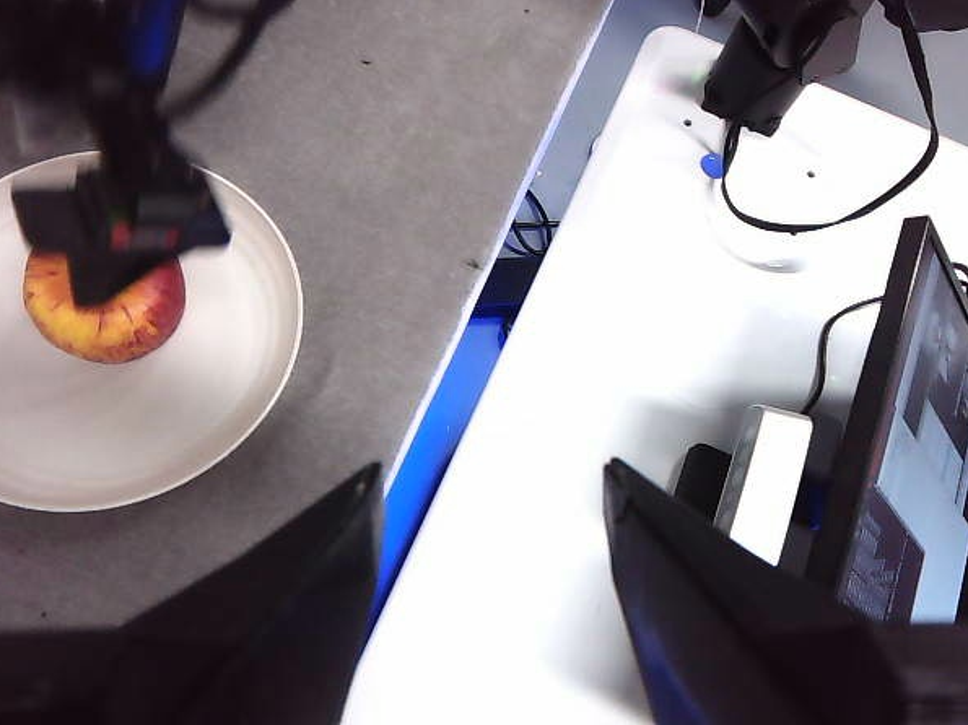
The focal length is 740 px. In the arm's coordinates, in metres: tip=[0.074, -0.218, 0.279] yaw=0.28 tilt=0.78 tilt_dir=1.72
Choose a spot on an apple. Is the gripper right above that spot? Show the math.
Apple: at (106, 308)
Going straight down, the gripper lands at: (430, 600)
Offset right in the image ≈ -0.159 m
Offset up in the image ≈ 0.125 m
Image right, in the arm's axes = (cos(yaw), sin(yaw)) = (cos(0.28), sin(0.28)) = (0.961, 0.276)
Image up, in the arm's axes = (-sin(yaw), cos(yaw)) = (-0.276, 0.961)
Move = offset right * image right + offset up * image up = -0.159 * (0.961, 0.276) + 0.125 * (-0.276, 0.961) = (-0.187, 0.076) m
Goal = tip + move = (0.074, -0.218) + (-0.187, 0.076) = (-0.113, -0.142) m
Length of the move = sqrt((-0.187)^2 + 0.076^2) = 0.202 m
Lined up (within 0.02 m)? 0.202 >= 0.02, so no
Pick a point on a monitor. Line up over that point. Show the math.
Monitor: at (923, 434)
Going straight down, the gripper lands at: (430, 600)
Offset right in the image ≈ 0.218 m
Offset up in the image ≈ 0.065 m
Image right, in the arm's axes = (cos(yaw), sin(yaw)) = (cos(0.28), sin(0.28)) = (0.961, 0.276)
Image up, in the arm's axes = (-sin(yaw), cos(yaw)) = (-0.276, 0.961)
Move = offset right * image right + offset up * image up = 0.218 * (0.961, 0.276) + 0.065 * (-0.276, 0.961) = (0.192, 0.123) m
Goal = tip + move = (0.074, -0.218) + (0.192, 0.123) = (0.266, -0.095) m
Length of the move = sqrt(0.192^2 + 0.123^2) = 0.228 m
Lined up before the move (within 0.02 m)? 0.228 >= 0.02, so no
